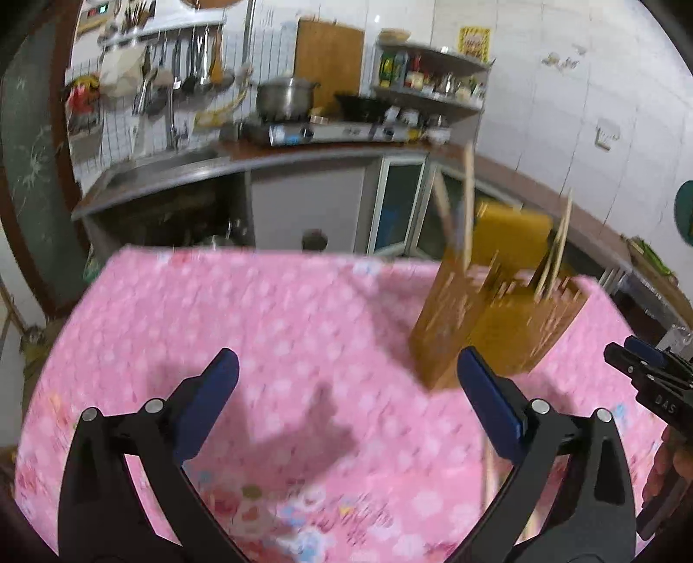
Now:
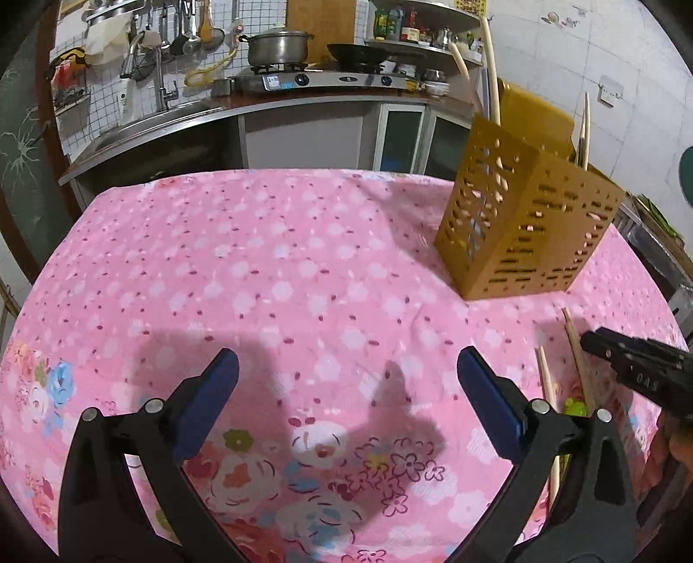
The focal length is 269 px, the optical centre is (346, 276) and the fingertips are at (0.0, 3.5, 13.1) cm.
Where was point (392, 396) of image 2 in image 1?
[359, 467]
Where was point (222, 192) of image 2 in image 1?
[230, 279]
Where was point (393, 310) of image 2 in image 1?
[366, 405]
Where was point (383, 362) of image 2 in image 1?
[355, 444]
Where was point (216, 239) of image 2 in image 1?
[228, 331]
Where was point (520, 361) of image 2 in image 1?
[467, 442]
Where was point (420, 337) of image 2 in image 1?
[384, 426]
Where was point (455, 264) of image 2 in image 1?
[425, 359]
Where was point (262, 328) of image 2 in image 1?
[268, 416]
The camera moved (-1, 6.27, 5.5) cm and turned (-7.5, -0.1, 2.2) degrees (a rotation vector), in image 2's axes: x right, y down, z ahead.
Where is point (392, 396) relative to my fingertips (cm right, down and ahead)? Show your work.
Match in image 1: (359, 467)
Lens distortion: large, but it has little effect on this depth
With the camera's turn undone = (359, 467) rotated by (7.5, 0.1, -2.2) degrees = (365, 418)
Shift in x = 365 - 392 = -27 px
Pixels from centre = 365 - 346 = 19 px
Depth = (focal length * move right - pixels from centre * move ahead) / shift = (269 * (-1) - 19 * 5.5) / (-27) = (-269 - 104.5) / (-27) = -373.5 / (-27) = 13.8 cm
Right of the camera ≈ 2.6 cm
Down from the camera ≈ 6.7 cm
Offset = (right, down, depth) - fingertips = (2.6, 6.7, 13.8) - (0.0, 3.5, 13.1) = (2.6, 3.2, 0.7) cm
Between the fingers? no
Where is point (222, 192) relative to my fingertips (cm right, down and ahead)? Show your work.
Match in image 1: (230, 279)
Lens distortion: too large to triangulate
Depth ≈ 27.5 cm
Right of the camera ≈ -14.3 cm
Down from the camera ≈ -9.6 cm
Offset = (right, down, depth) - fingertips = (-14.3, -9.6, 27.5) - (0.0, 3.5, 13.1) = (-14.3, -13.1, 14.4) cm
Between the fingers? no
